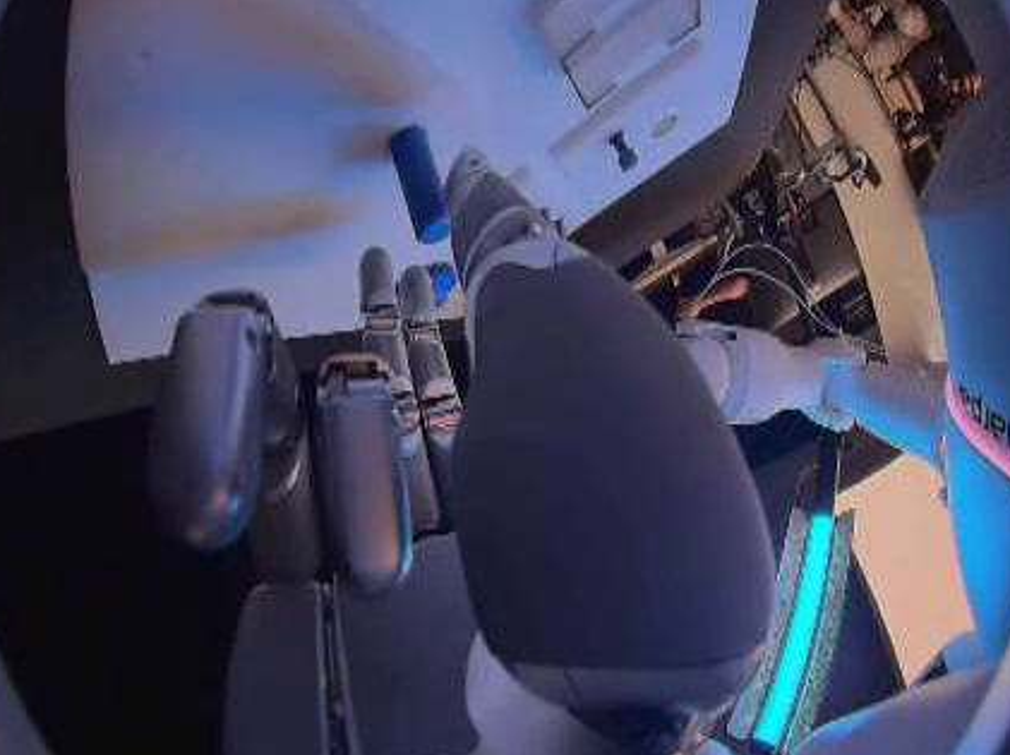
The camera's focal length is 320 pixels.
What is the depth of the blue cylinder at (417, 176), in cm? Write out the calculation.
Real span ≈ 4.3 cm
Opposite edges: (403, 128), (437, 240)
Span in pixels = √((437 - 403)² + (240 - 128)²) = 117 px
Depth = focal length · real span / span in pixels = 320 · 4.3 / 117 = 11.8 cm
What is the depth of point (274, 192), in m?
0.12
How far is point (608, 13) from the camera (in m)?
0.10
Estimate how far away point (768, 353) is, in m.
0.36
